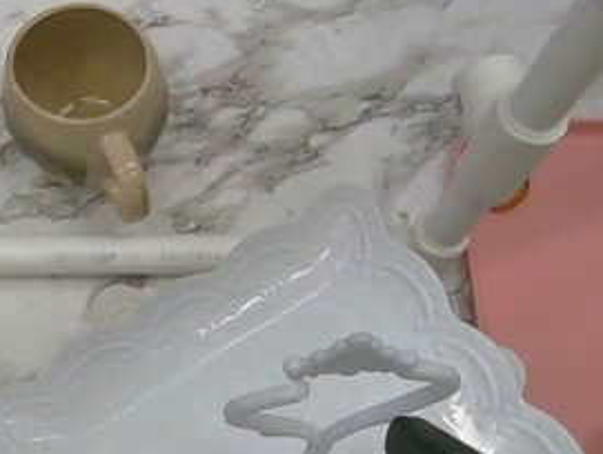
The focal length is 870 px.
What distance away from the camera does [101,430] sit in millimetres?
255

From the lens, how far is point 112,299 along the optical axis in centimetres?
54.2

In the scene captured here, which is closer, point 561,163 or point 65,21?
point 65,21

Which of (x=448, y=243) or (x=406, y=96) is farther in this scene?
(x=406, y=96)

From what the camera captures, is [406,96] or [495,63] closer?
[495,63]

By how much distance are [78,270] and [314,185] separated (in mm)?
169

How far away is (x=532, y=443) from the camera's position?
0.27 meters

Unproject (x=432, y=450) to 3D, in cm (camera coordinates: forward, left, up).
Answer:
(12.7, -1.9, -3.2)

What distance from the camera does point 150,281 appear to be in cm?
55.0

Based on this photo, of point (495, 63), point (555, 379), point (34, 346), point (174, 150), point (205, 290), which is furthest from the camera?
point (174, 150)

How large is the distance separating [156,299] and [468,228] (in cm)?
27.5

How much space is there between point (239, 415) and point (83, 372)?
0.164 feet

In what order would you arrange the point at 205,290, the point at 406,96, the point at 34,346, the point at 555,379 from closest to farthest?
the point at 205,290 → the point at 34,346 → the point at 555,379 → the point at 406,96

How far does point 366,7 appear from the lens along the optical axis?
668 millimetres

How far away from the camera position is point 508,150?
1.414 ft

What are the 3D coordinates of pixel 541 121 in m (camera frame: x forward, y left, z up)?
(0.416, -0.105, 0.046)

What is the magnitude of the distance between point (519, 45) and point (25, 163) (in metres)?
0.36

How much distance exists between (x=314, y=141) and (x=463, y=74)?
0.17 metres

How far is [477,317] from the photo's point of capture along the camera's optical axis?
56.2 cm

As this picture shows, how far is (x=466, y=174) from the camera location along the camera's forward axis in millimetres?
466

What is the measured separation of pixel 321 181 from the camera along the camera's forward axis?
600mm

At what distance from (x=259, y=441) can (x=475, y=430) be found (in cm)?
6.6

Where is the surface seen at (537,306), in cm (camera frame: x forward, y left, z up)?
(57.8, -14.7, -5.1)
